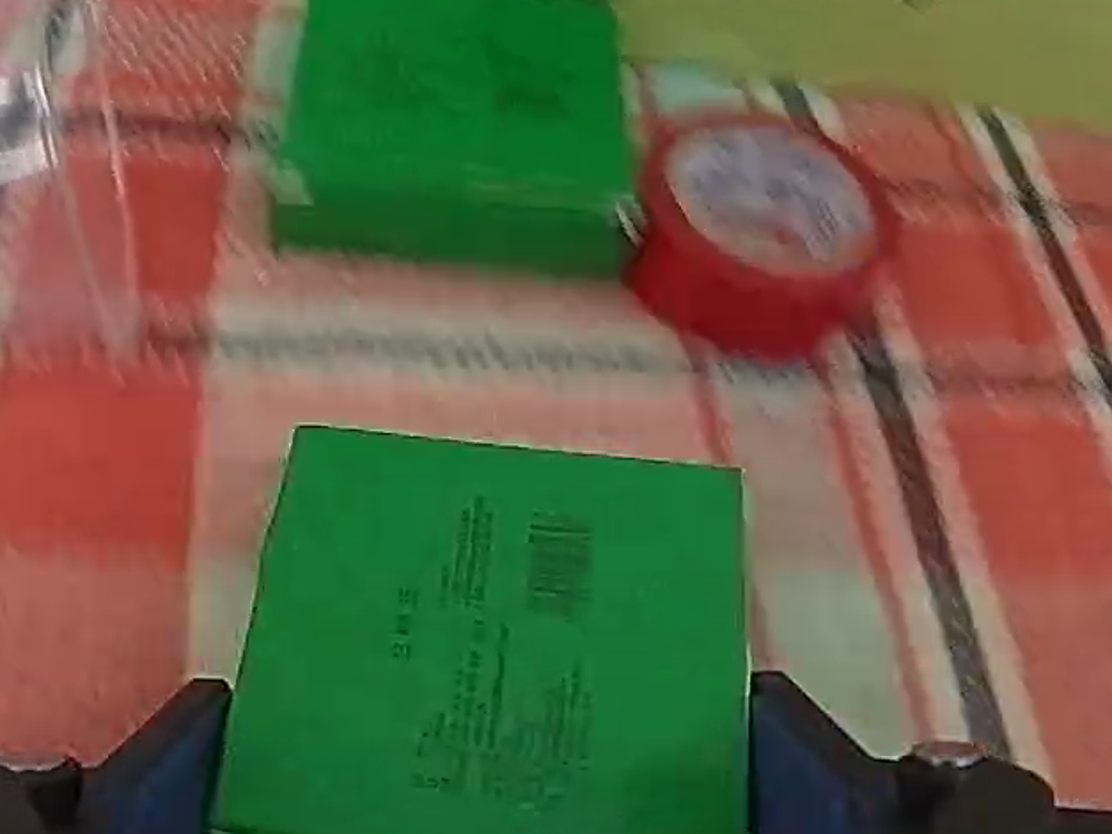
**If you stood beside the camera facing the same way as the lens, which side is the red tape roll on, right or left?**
right

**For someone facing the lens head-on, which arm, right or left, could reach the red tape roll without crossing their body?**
left

